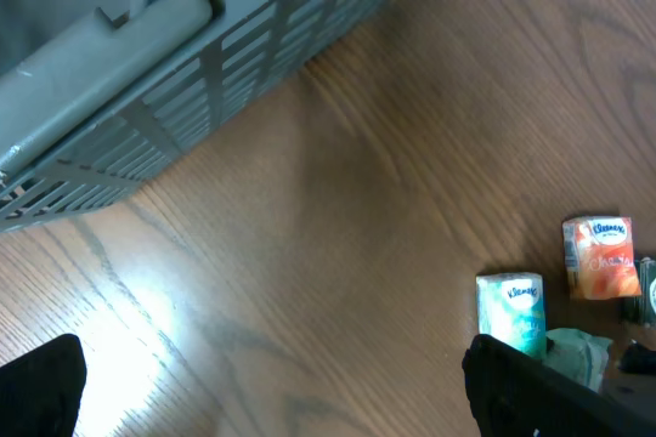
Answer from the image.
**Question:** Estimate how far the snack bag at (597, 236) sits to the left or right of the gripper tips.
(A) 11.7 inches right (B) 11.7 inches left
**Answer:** A

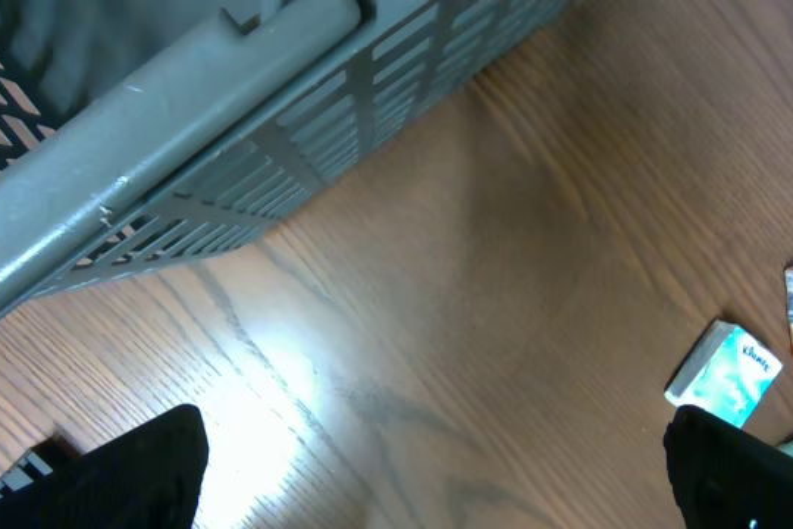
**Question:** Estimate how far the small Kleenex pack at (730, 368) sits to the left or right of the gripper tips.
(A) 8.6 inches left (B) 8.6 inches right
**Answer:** B

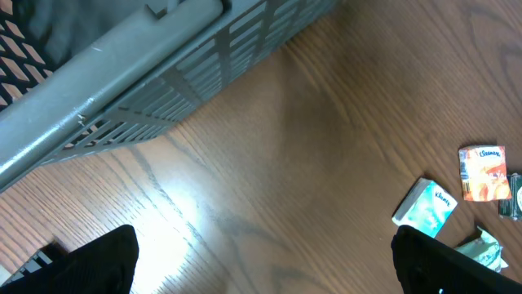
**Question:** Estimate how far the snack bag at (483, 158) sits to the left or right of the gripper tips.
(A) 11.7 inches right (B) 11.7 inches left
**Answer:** A

